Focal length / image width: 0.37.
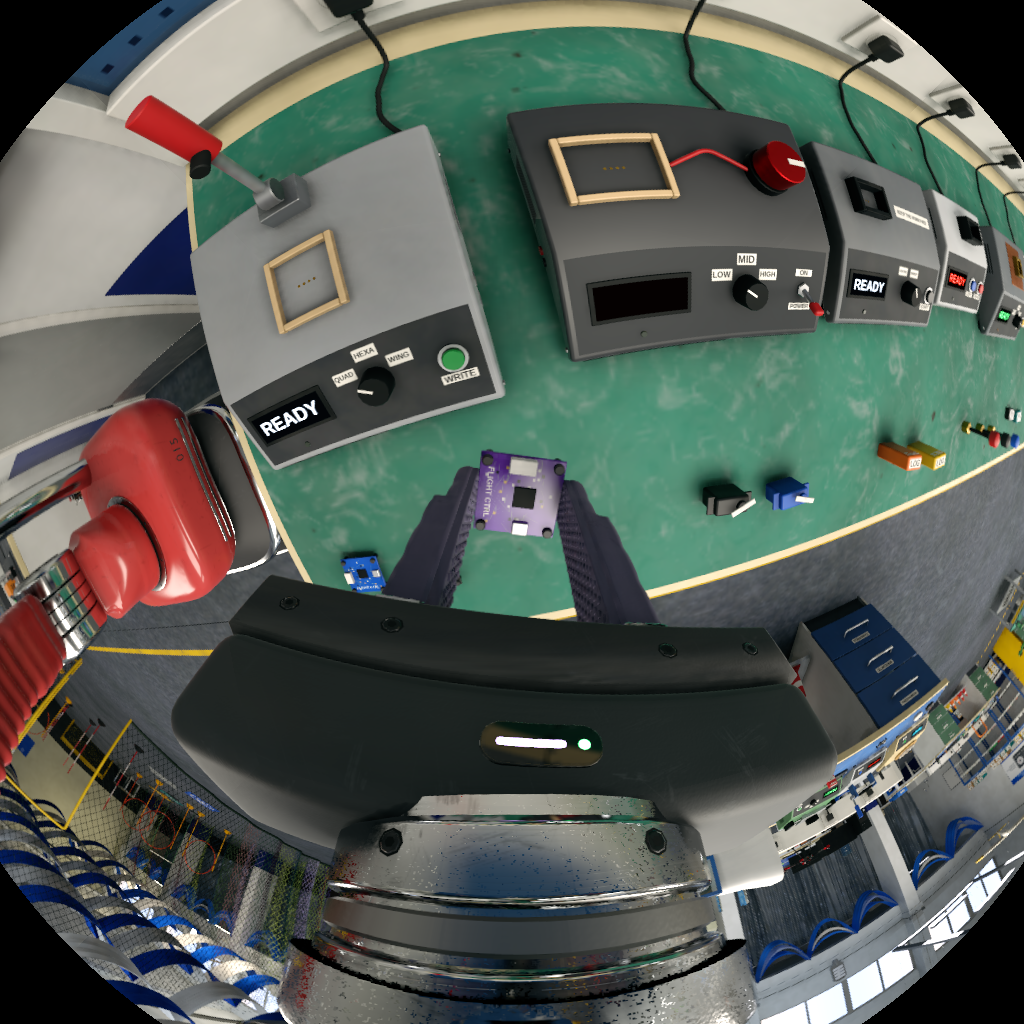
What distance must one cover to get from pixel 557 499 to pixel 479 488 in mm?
43

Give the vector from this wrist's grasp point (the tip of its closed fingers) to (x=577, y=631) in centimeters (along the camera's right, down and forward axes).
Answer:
(1.0, 3.6, -13.2)

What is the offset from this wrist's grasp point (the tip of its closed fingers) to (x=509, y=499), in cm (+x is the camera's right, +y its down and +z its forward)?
(-0.5, 0.4, -0.3)

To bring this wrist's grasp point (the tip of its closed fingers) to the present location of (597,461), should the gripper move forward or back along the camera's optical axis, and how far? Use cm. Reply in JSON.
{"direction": "forward", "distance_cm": 14.1}

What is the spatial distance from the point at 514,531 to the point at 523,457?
1.66 inches

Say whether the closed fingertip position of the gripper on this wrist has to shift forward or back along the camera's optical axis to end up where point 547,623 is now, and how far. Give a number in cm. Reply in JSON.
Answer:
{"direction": "back", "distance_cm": 13.0}

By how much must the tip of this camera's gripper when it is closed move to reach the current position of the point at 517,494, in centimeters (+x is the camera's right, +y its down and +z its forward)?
(-0.1, 0.1, -0.6)

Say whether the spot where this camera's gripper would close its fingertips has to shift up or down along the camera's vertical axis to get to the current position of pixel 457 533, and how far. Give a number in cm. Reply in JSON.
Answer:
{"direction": "down", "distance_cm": 1.8}

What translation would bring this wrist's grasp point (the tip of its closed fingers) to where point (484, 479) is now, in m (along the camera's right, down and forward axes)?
(-0.019, -0.007, -0.008)

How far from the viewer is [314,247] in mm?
213

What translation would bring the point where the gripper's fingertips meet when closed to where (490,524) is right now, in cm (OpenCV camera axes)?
(-1.6, 1.7, 0.3)

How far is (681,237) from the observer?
0.21m

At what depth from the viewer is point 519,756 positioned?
4.7cm

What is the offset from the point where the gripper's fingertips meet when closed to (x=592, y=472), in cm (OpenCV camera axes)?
(7.4, -2.8, 14.5)

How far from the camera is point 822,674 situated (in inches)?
50.81

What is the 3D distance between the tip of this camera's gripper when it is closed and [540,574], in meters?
0.21

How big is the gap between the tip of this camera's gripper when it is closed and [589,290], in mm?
166

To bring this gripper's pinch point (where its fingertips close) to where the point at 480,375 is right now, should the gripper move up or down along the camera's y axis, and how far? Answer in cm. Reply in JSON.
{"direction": "up", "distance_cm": 9.9}

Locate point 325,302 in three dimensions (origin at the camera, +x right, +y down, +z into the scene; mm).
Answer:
(-145, -163, 234)

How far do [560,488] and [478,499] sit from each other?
45 millimetres
